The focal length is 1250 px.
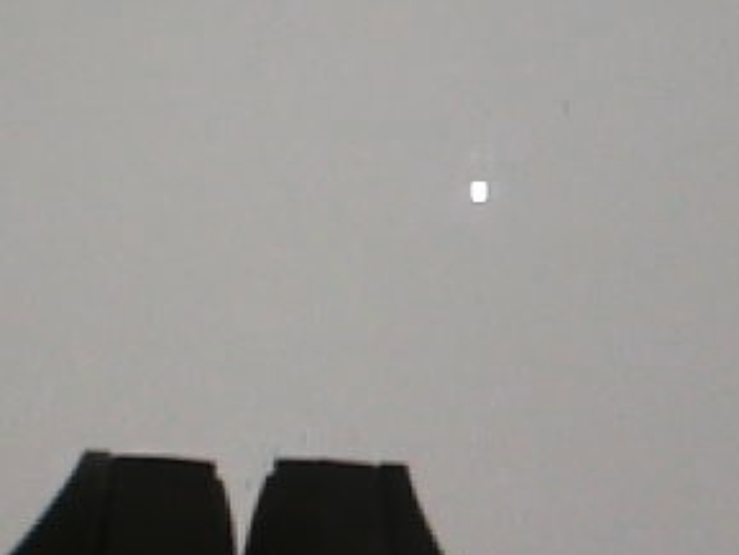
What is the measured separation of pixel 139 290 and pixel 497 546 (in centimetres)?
19.6

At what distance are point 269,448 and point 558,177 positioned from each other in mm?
208

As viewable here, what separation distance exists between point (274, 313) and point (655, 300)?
15.3cm

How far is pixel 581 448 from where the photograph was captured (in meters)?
0.454

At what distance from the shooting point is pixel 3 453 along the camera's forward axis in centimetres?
45.6

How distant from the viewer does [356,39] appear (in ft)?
2.269

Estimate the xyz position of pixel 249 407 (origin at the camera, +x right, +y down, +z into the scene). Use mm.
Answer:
(-46, 49, 473)

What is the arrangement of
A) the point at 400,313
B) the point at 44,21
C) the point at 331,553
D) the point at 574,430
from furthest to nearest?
the point at 44,21 > the point at 400,313 > the point at 574,430 > the point at 331,553

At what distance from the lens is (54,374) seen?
490 mm

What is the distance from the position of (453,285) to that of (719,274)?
0.107 meters

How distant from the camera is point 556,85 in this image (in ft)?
2.123

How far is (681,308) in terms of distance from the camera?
20.19 inches

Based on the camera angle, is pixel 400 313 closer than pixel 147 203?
Yes

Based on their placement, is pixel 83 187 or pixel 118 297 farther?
pixel 83 187

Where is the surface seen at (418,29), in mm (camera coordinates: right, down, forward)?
(26, -137, 699)

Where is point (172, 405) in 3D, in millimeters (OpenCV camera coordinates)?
(-75, 49, 475)

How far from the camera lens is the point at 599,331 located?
503mm

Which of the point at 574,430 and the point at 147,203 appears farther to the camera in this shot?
the point at 147,203

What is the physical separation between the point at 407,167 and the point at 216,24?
183mm

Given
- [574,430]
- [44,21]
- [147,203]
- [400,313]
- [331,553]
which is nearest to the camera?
[331,553]

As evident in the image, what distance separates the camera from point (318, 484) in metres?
0.110

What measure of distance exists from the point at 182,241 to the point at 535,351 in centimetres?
16.6

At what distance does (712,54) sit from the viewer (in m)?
0.665
